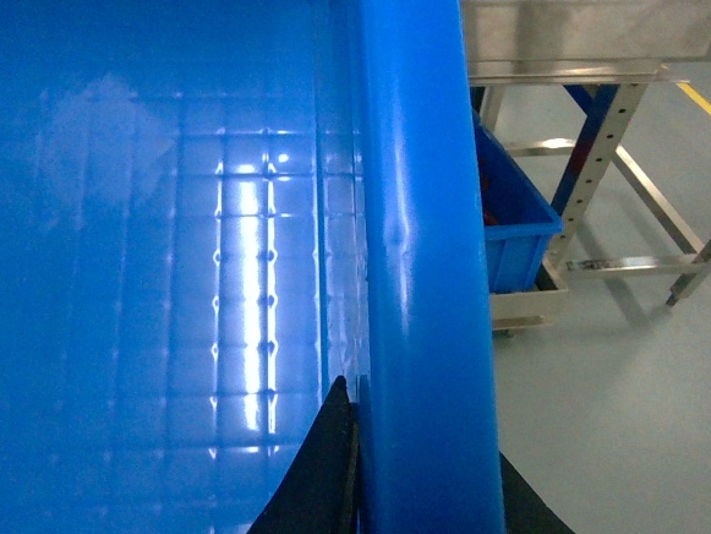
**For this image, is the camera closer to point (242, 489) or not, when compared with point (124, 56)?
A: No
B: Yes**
B: Yes

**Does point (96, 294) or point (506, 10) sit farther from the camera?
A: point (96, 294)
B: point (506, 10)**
B: point (506, 10)

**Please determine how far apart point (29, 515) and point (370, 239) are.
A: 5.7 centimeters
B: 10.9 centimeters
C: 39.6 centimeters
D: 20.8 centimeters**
D: 20.8 centimeters

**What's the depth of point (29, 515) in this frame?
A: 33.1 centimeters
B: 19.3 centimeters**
B: 19.3 centimeters

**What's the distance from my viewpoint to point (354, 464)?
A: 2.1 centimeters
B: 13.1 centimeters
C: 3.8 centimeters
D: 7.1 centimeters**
D: 7.1 centimeters

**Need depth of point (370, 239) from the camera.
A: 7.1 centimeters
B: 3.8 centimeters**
A: 7.1 centimeters

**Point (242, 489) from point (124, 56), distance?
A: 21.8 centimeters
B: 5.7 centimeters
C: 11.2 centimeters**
A: 21.8 centimeters

